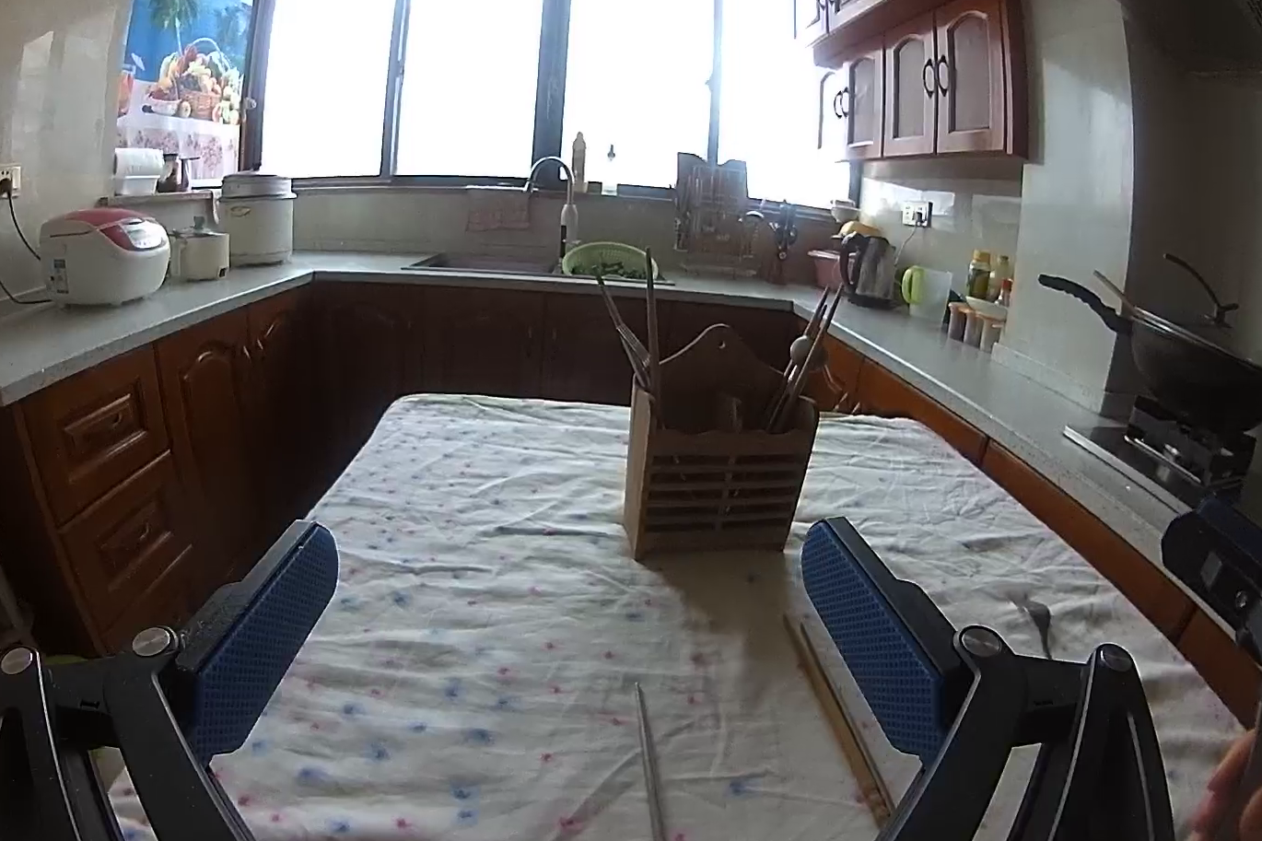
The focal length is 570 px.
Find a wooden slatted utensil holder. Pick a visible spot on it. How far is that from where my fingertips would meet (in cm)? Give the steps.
Where the fingertips would meet: at (562, 506), depth ≈ 13.1 cm
Wooden slatted utensil holder: at (706, 484), depth ≈ 43.8 cm
Forward = object depth − fingertip depth = 43.8 − 13.1 = 30.7 cm
Right of the fingertips ≈ 11.5 cm
Down from the fingertips ≈ 6.6 cm
Straight-line distance = √(forward² + right² + down²) = √(30.7² + 11.5² + 6.6²) = 33.4 cm
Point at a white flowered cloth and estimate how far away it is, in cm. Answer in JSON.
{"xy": [440, 775], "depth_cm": 23.5}
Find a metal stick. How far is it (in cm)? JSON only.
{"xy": [645, 733], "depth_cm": 27.2}
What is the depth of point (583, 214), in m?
2.05
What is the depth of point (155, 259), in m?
1.04
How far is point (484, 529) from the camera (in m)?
0.47
